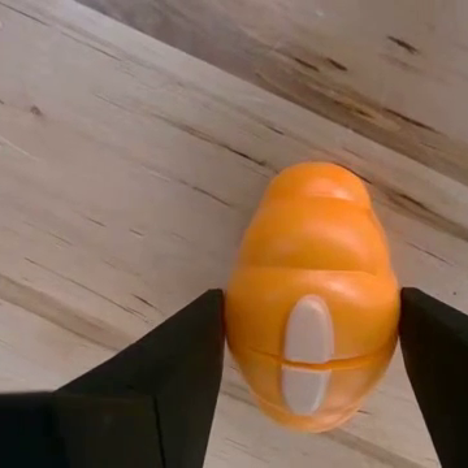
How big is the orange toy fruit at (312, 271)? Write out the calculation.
Actual span ≈ 6.3 cm
Opposite edges: (312, 163), (312, 430)
Apparent span = 430 − 163 = 267 px
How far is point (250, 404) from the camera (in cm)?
14.2
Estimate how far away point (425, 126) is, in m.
0.100
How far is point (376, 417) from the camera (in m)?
0.136
